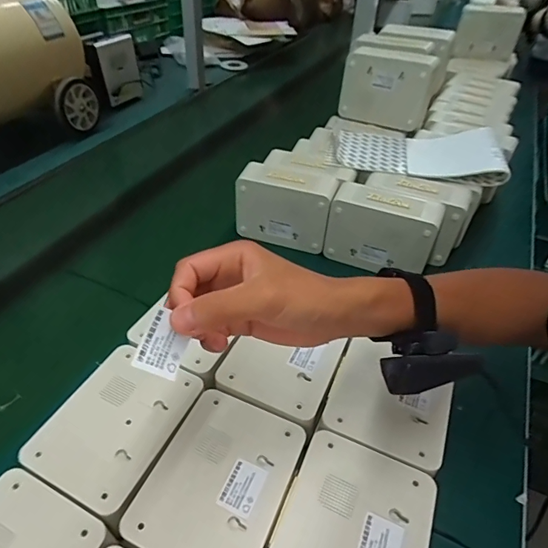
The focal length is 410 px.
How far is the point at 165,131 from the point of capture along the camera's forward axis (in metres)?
1.179

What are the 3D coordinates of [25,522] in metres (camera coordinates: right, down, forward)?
(-0.183, 0.183, 0.281)

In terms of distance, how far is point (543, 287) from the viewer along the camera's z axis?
0.376 metres

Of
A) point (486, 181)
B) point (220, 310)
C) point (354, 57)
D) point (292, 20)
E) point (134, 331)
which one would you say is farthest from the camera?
point (292, 20)

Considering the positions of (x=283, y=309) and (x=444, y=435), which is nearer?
(x=283, y=309)

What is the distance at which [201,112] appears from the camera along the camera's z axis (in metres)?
1.172

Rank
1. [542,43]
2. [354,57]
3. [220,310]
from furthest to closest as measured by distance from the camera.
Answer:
1. [542,43]
2. [354,57]
3. [220,310]

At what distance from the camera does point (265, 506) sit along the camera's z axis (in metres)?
0.307

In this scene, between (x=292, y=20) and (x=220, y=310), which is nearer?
(x=220, y=310)

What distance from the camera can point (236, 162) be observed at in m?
1.286

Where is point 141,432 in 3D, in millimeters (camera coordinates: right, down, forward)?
(-116, 138, 343)

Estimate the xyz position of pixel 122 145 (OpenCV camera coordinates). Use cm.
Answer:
(-43.5, -36.5, 115.7)

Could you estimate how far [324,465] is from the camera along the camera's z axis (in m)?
0.335

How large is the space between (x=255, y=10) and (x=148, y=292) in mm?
1045

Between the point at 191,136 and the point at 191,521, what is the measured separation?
3.634ft

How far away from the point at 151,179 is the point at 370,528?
44.77 inches

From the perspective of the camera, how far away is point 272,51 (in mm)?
1307

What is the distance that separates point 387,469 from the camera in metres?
0.339

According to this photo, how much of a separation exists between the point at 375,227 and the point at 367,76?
29.2cm

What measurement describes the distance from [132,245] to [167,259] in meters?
0.115

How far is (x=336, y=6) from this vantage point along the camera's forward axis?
5.901 feet

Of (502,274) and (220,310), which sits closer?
(220,310)

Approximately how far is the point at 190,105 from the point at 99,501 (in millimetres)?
1068
